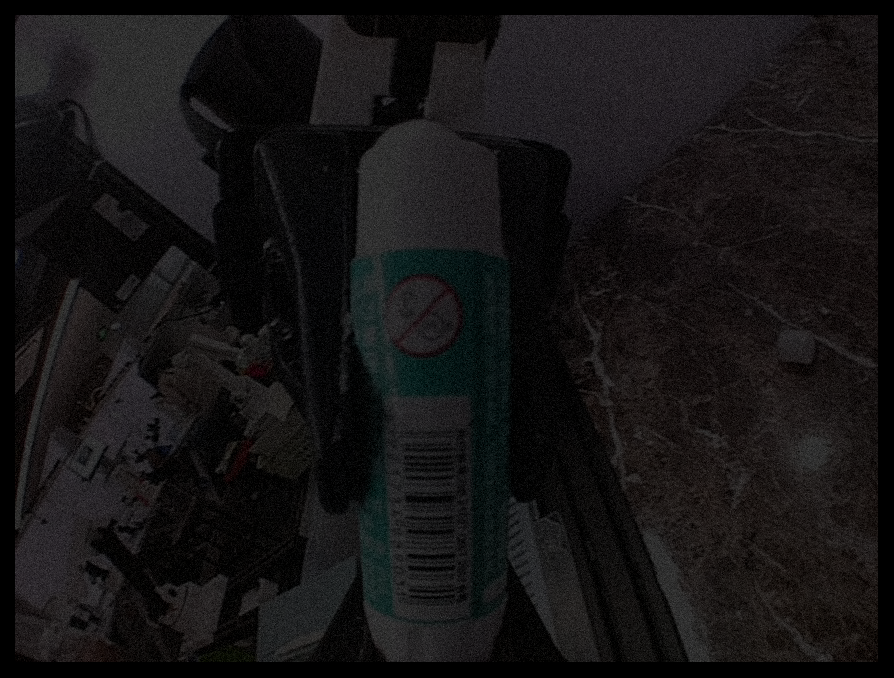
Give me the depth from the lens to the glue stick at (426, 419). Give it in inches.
The glue stick at (426, 419) appears at a camera distance of 2.2 inches.
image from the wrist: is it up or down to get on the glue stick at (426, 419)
From the wrist cam's viewpoint, getting the tool on the glue stick at (426, 419) means going up.
